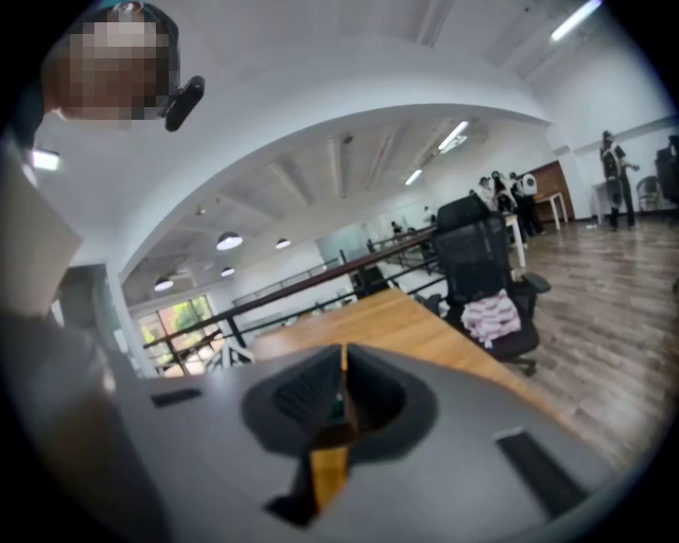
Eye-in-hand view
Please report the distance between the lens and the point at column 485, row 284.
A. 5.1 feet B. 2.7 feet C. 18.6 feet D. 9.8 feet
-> B
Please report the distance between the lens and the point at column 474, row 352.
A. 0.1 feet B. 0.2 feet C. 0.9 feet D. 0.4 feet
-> C
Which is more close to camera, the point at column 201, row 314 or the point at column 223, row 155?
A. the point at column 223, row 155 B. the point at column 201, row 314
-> A
